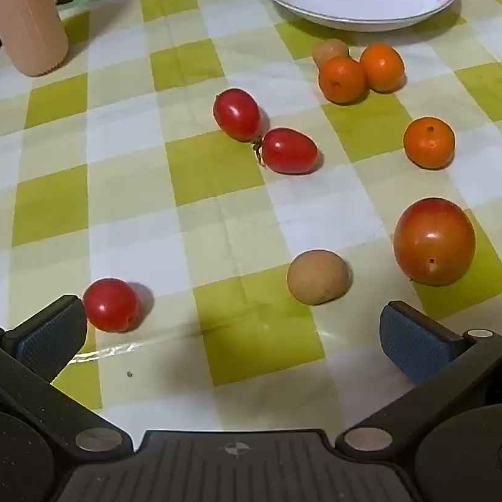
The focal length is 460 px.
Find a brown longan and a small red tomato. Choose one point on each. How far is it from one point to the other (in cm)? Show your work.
Brown longan: at (318, 277), depth ≈ 21.7 cm
Small red tomato: at (111, 305), depth ≈ 21.9 cm
Offset in the image plane ≈ 10.3 cm
Depth offset = 21.9 - 21.7 = 0.2 cm
Distance = √(offset in the image plane² + depth offset²) = √(10.3² + 0.2²) = 10.3 cm
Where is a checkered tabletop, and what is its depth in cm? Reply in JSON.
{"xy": [175, 177], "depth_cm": 29.3}
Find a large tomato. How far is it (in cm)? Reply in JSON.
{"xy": [434, 240], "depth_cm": 20.5}
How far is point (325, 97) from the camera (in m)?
0.320
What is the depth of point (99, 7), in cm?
44.9
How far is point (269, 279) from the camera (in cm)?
24.1
